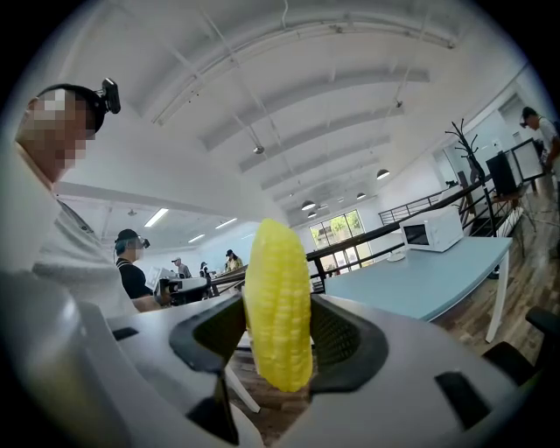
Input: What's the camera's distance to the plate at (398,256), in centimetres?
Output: 84.4 cm from the camera.
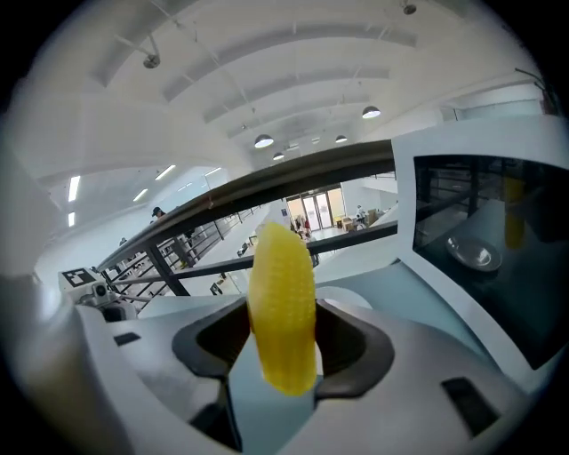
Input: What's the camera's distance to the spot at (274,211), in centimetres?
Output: 728.7 cm from the camera.
